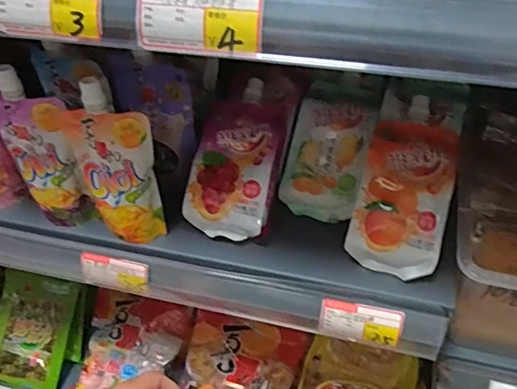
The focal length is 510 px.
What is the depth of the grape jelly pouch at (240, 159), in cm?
51.6
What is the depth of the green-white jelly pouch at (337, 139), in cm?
51.8
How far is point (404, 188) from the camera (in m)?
0.456
